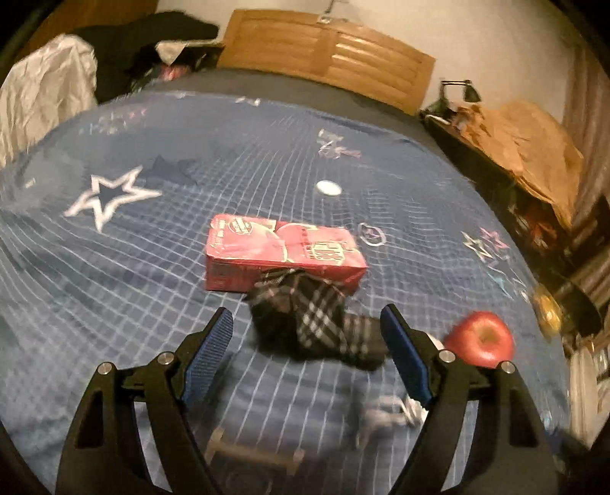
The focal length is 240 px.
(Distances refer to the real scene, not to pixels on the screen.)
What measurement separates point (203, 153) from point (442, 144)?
1229 mm

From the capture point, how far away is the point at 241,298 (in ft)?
0.577

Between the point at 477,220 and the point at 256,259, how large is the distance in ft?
1.627

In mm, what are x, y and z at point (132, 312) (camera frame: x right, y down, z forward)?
(-132, 46, 136)

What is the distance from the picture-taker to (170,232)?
200mm

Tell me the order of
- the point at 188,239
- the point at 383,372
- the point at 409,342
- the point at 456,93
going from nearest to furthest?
1. the point at 409,342
2. the point at 383,372
3. the point at 188,239
4. the point at 456,93

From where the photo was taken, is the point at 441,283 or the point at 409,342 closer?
the point at 409,342

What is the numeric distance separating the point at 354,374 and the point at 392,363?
36mm

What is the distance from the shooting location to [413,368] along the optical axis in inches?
2.84

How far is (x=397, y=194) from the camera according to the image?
0.382m

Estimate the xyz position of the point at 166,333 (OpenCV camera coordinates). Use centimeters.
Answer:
(-10.0, 5.8, 13.6)

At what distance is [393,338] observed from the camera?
0.312ft

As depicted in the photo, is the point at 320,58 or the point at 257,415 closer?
the point at 257,415

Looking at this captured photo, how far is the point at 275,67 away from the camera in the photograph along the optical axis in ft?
4.091

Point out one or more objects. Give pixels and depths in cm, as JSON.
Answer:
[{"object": "pink carton", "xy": [280, 251], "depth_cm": 17.1}]

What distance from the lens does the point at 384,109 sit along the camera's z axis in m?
1.146

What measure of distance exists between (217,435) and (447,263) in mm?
319

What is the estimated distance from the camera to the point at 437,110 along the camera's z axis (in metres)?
1.298
